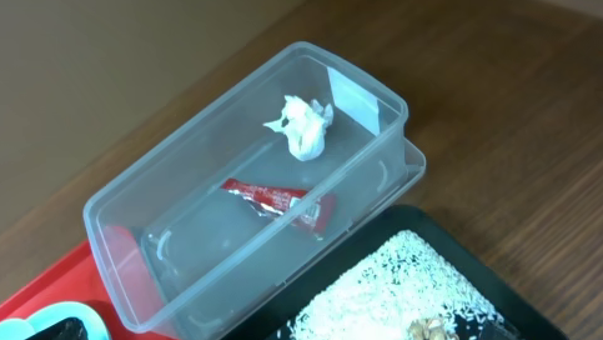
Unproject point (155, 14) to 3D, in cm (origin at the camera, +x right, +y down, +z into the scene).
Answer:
(-20.8, -22.1, 57.6)

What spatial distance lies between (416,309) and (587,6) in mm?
429

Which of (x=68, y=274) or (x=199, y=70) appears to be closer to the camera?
(x=68, y=274)

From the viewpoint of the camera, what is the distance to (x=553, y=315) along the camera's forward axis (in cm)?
33.1

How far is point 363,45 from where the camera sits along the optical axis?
1.955ft

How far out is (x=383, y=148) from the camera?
368 mm

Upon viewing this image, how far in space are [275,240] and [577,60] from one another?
1.303 feet

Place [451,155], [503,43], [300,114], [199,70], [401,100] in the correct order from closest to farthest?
[401,100]
[451,155]
[300,114]
[503,43]
[199,70]

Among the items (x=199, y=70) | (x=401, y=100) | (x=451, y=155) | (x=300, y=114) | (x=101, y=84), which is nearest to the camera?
(x=401, y=100)

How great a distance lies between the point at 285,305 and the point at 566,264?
9.80 inches

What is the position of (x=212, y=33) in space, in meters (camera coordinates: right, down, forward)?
(-0.140, -0.215, 0.642)

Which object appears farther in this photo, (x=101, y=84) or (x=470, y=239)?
(x=101, y=84)

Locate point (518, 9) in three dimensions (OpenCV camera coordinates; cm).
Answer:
(28.0, -20.7, 54.5)

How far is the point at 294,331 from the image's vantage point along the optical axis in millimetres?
381

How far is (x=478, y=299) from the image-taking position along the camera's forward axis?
1.156ft

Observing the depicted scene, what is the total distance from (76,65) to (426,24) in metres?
0.488

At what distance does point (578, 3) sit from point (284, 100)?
38.0cm

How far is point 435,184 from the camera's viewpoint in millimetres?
432

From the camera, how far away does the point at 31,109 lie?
1.791 ft

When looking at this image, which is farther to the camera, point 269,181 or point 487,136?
point 269,181

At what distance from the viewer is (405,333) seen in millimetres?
352

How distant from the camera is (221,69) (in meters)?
0.670

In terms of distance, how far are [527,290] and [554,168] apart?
131 millimetres
